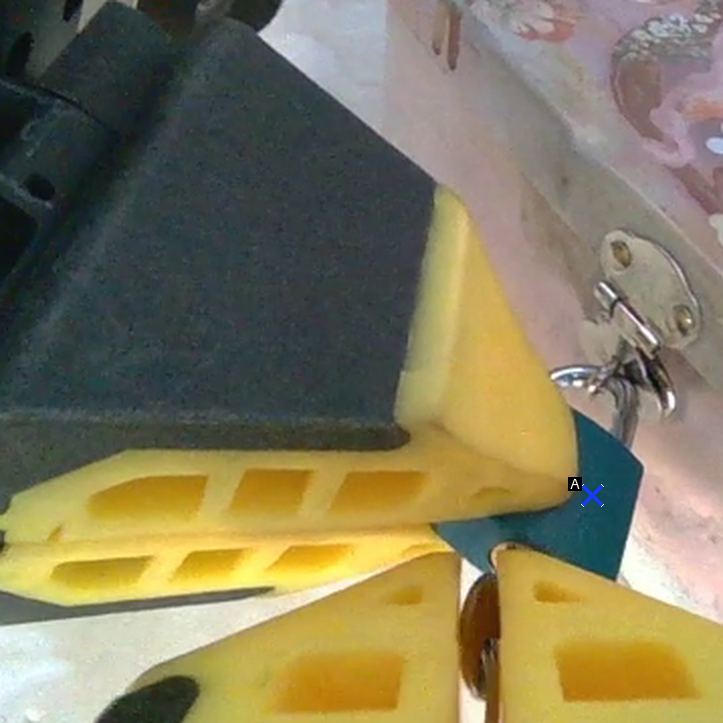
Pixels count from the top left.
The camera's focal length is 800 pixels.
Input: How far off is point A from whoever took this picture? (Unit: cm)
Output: 10 centimeters
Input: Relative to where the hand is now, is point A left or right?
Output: right
